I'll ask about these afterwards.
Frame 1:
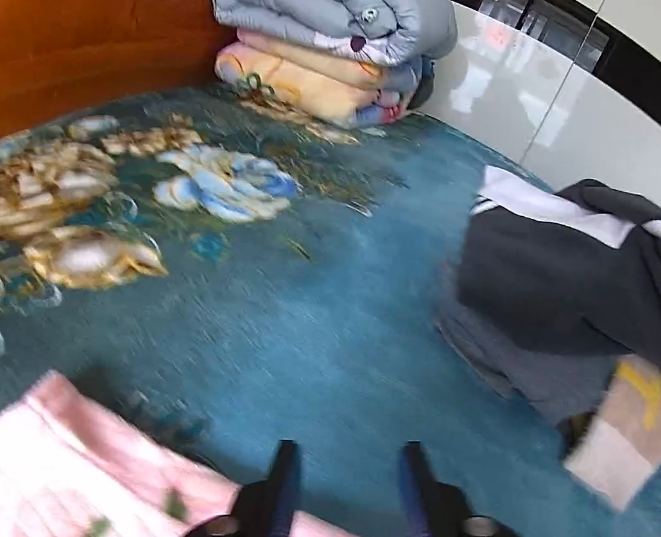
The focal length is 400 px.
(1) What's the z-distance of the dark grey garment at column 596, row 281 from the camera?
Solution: 24.1 centimeters
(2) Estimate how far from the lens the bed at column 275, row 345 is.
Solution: 26.9 centimeters
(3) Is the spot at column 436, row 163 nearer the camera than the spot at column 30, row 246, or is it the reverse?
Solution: The spot at column 30, row 246
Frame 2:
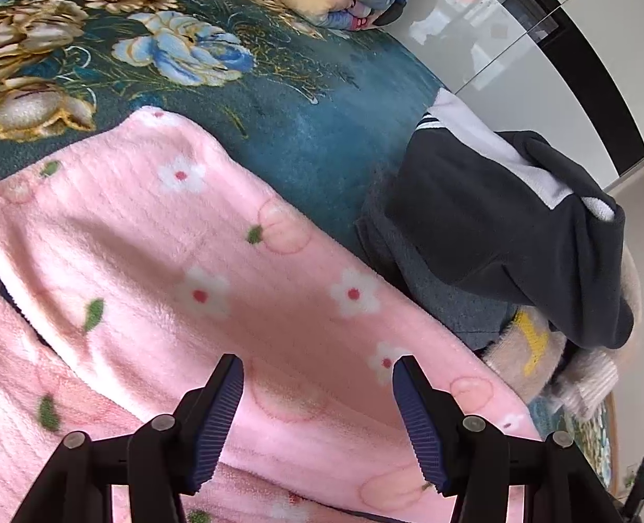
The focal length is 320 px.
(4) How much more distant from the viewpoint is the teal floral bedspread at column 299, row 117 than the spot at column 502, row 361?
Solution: 10.9 centimeters
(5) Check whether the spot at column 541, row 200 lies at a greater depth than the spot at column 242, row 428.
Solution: Yep
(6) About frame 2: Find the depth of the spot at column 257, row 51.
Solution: 38.2 centimeters
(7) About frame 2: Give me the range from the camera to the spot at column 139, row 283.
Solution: 13.4 centimeters
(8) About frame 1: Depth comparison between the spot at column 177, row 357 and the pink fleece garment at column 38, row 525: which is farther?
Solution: The spot at column 177, row 357
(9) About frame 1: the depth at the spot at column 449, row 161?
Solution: 94.4 centimeters
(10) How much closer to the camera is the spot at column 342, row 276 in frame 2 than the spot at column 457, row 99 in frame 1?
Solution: 135.6 centimeters
